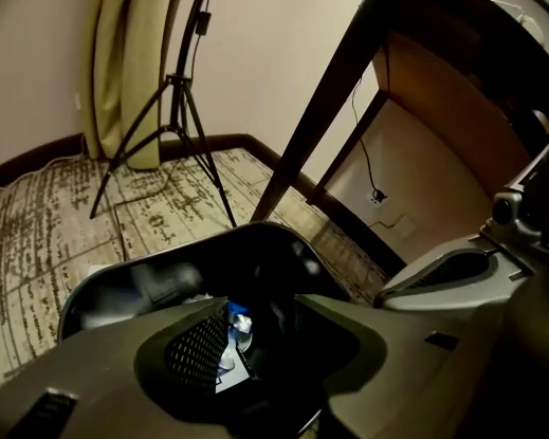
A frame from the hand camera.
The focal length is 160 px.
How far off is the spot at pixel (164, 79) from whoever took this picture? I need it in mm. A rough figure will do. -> 365 millimetres
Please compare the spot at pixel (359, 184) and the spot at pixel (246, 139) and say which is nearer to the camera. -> the spot at pixel (359, 184)
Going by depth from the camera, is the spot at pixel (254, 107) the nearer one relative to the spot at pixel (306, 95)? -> no
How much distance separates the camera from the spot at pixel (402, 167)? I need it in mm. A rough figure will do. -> 542 millimetres
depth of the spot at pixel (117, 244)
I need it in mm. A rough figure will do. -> 329 millimetres
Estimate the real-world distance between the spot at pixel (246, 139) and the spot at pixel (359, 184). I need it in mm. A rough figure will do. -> 702 millimetres
